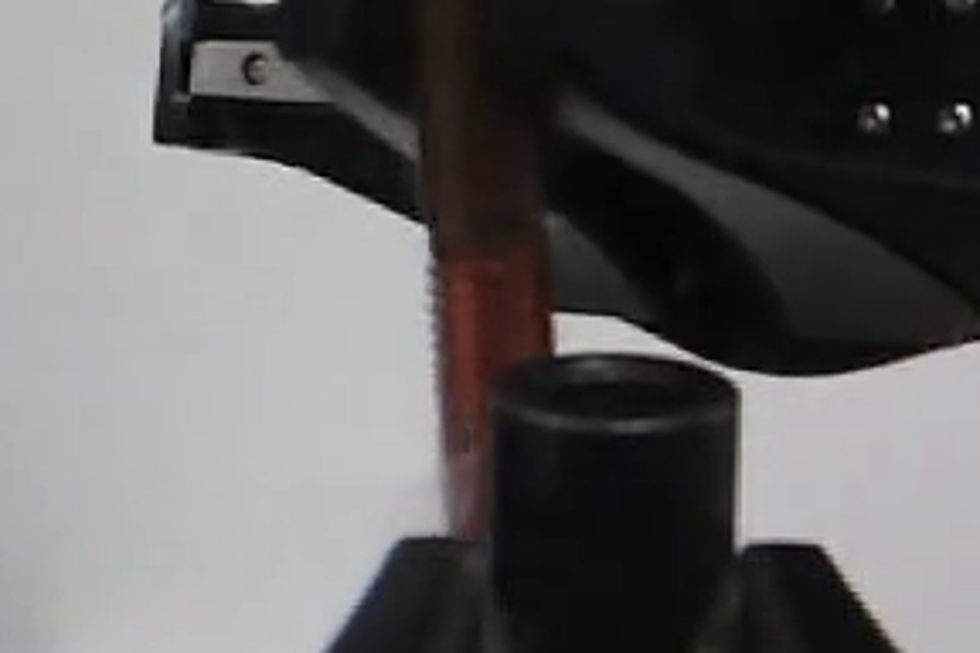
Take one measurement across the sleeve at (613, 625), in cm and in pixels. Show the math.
Physical span ≈ 1.4 cm
Edge pixels: (495, 625), (719, 625)
Span in the image = 719 − 495 = 224 px
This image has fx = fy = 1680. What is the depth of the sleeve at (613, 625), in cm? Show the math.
Depth = focal length × physical span / span in the image = 1680 × 1.4 / 224 = 10.5 cm
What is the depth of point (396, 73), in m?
0.123
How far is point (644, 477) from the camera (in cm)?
10.3
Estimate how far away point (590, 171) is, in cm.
15.7
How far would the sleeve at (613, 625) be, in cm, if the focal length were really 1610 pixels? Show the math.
Depth = focal length × physical span / span in the image = 1610 × 1.4 / 224 = 10.1 cm
